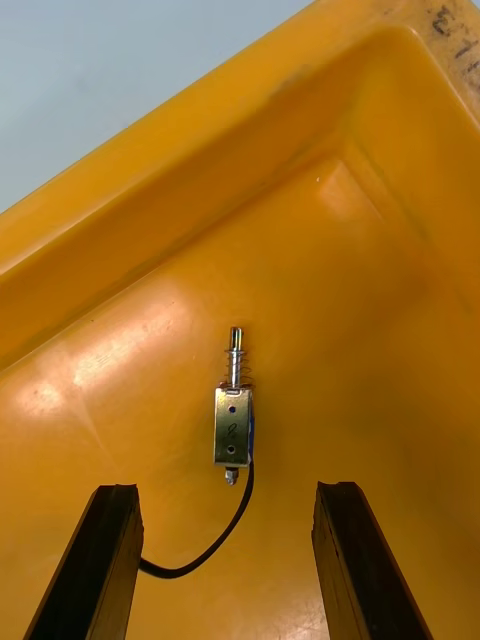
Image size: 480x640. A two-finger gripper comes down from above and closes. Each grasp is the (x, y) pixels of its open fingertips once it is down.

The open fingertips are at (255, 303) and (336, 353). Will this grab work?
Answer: No

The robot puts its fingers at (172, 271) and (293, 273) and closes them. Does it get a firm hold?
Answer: No

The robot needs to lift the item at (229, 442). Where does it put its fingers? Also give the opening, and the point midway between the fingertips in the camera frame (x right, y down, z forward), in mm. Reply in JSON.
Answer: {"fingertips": [[191, 389], [281, 396]], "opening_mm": 37, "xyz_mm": [2, 34, 161]}

